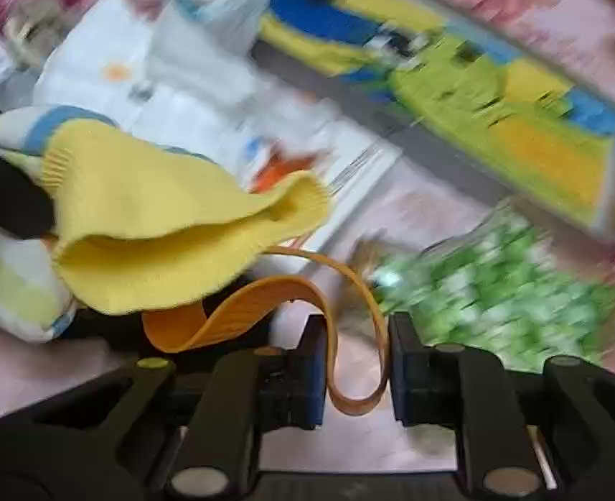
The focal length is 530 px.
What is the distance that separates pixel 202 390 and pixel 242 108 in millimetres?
192

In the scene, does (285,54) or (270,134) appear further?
(285,54)

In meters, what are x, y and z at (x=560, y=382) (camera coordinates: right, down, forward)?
(0.041, 0.023, 0.080)

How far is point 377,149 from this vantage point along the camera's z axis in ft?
1.093

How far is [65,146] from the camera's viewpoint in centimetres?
13.1

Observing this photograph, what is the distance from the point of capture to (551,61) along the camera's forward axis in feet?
1.667

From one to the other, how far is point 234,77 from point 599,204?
1.082ft

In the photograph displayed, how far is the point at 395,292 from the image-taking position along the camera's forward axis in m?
0.265

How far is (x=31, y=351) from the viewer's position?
20.0 centimetres

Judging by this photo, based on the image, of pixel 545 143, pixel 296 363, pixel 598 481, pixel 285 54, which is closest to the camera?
pixel 598 481

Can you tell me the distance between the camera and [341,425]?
0.250 metres

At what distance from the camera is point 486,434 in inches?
2.69

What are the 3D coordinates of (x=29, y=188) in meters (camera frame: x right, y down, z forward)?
(-0.079, -0.016, 0.136)

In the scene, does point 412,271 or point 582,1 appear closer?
point 412,271

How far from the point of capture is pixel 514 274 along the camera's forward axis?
0.892 ft

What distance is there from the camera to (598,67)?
0.552 meters

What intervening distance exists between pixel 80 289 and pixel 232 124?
147mm

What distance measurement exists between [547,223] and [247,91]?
224 millimetres

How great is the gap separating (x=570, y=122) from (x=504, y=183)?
21.1 centimetres

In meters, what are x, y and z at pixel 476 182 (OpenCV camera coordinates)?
(0.118, -0.047, 0.360)

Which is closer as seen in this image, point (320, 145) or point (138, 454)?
point (138, 454)

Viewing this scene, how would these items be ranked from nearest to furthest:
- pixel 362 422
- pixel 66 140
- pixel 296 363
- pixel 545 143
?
pixel 296 363 → pixel 66 140 → pixel 362 422 → pixel 545 143

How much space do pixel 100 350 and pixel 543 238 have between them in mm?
293
